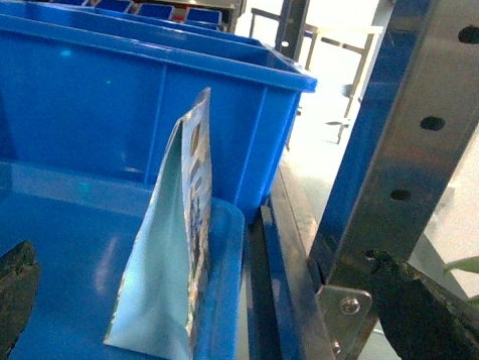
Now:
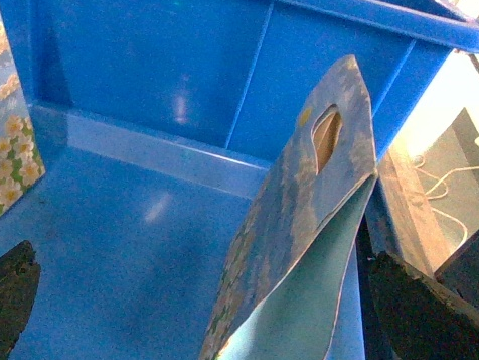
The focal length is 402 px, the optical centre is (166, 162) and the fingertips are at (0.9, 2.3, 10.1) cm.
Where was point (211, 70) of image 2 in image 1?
[129, 121]
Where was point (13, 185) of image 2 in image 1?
out of view
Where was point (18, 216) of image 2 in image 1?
out of view
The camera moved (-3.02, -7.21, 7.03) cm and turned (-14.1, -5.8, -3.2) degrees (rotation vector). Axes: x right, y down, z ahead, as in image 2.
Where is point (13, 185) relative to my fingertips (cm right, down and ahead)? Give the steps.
In image 1: out of view, so can't triangulate
Depth ≈ 30.9 cm
Right of the camera = (x - centre x) · depth / focal length = (13 - 166) · 30.9 / 402 = -11.8 cm
Down from the camera = (y - centre y) · depth / focal length = (185 - 162) · 30.9 / 402 = 1.8 cm
Offset = (right, down, depth) - fingertips = (-11.8, 1.8, 30.9) - (0.9, 2.3, 10.1) = (-12.7, -0.5, 20.8) cm
Between the fingers? no
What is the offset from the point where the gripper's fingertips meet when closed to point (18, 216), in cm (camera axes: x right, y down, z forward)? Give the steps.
In image 1: out of view, so can't triangulate
Depth ≈ 30.5 cm
Right of the camera = (x - centre x) · depth / focal length = (18 - 166) · 30.5 / 402 = -11.2 cm
Down from the camera = (y - centre y) · depth / focal length = (216 - 162) · 30.5 / 402 = 4.1 cm
Offset = (right, down, depth) - fingertips = (-11.2, 4.1, 30.5) - (0.9, 2.3, 10.1) = (-12.1, 1.8, 20.4) cm
Between the fingers? no
